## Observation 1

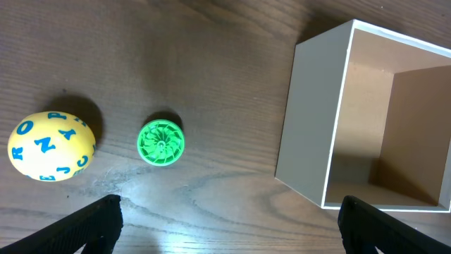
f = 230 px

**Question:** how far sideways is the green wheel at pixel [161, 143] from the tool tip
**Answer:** 7.1 centimeters to the left.

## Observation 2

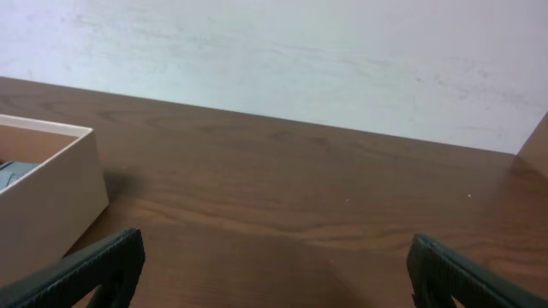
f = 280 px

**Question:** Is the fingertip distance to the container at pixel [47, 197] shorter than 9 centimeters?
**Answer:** No.

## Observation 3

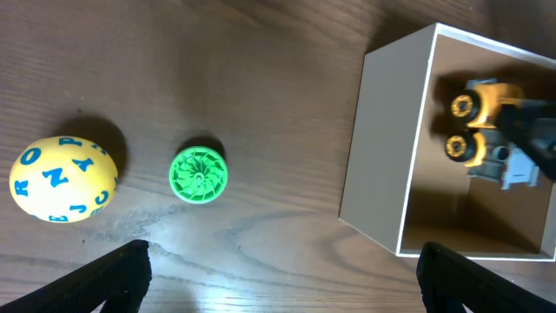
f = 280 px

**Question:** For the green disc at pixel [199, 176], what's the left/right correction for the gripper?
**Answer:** 7.1 centimeters to the left.

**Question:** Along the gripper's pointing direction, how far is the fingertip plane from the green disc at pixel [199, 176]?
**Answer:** Roughly 14.6 centimeters.

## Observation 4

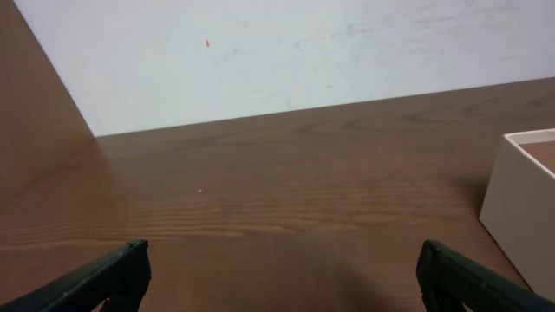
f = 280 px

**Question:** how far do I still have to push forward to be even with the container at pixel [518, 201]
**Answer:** Roughly 11.8 centimeters.

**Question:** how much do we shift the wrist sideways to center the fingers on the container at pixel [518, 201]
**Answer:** 19.5 centimeters to the right.

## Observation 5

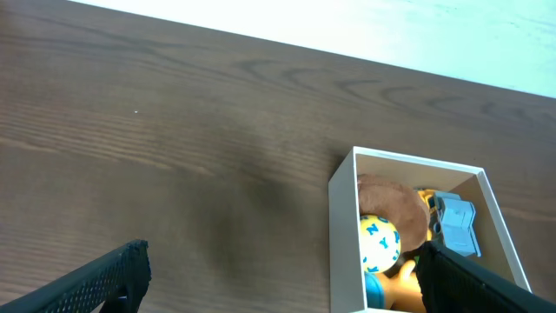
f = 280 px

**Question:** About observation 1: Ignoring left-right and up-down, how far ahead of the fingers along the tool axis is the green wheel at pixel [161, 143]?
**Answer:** Roughly 14.7 centimeters.

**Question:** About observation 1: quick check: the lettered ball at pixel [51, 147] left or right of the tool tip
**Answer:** Left.

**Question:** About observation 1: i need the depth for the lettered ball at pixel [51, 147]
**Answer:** Roughly 19.0 centimeters.

